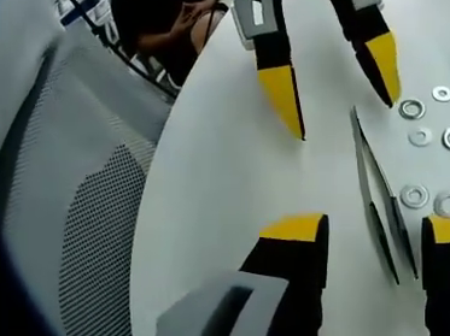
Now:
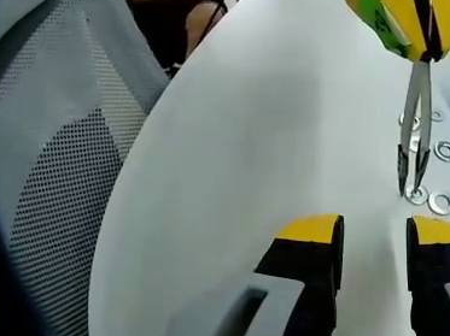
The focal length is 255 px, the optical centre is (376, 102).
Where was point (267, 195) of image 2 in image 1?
[266, 218]
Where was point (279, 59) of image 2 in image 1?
hidden
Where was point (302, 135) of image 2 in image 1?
[296, 146]
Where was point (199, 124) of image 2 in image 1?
[201, 152]
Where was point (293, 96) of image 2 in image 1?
hidden
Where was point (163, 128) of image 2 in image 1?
[170, 162]
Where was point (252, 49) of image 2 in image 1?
[245, 59]
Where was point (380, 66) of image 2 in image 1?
hidden
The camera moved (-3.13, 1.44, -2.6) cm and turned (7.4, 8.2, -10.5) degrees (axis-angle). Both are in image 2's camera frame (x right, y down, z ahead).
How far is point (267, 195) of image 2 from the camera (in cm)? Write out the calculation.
Match in image 1: (266, 218)
Lens distortion: too large to triangulate
Estimated depth ≈ 13.9 cm
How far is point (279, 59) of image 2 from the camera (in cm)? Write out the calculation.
Match in image 1: hidden, so can't triangulate
Estimated depth ≈ 25.7 cm
